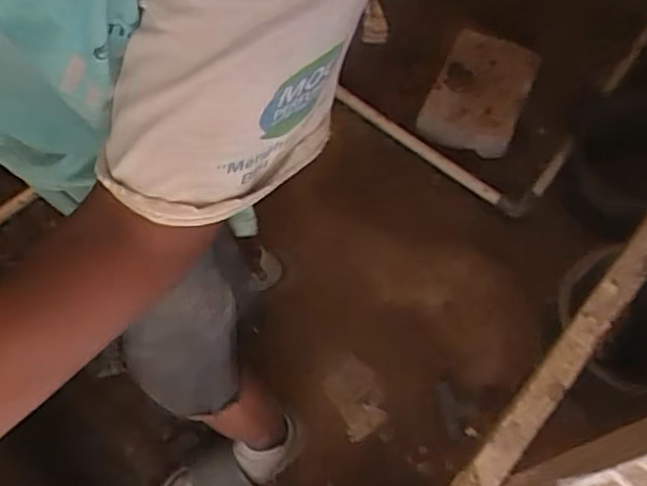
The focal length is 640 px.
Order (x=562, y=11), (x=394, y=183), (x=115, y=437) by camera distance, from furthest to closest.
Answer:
1. (x=562, y=11)
2. (x=394, y=183)
3. (x=115, y=437)

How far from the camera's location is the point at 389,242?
138.3cm

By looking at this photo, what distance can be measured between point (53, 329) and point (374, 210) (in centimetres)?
111.1

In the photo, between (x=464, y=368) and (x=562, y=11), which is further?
(x=562, y=11)

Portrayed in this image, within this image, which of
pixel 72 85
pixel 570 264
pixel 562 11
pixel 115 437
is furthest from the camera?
pixel 562 11

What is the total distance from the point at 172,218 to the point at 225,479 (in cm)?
84.8

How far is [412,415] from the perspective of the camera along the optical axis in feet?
3.958

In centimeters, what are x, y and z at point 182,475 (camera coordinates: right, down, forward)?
(-23.6, 38.8, 106.9)

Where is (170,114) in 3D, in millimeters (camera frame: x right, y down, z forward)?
(-72, -60, 300)

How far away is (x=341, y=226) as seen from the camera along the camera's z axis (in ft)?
4.618

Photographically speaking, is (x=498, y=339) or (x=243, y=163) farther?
(x=498, y=339)

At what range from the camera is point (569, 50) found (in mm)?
1570

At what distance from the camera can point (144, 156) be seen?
31.6cm

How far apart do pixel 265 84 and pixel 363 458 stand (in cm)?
99.3

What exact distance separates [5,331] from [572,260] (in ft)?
3.702

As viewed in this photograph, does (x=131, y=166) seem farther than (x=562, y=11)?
No

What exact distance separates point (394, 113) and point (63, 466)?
1017mm

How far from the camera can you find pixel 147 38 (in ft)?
0.939

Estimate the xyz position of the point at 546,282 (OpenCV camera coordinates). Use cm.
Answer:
(45.7, 8.0, 132.2)

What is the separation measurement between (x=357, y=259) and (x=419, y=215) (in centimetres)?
17.3

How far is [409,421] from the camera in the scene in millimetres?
1199

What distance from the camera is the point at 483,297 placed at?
1.332 meters

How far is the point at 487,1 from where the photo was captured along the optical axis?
1609mm
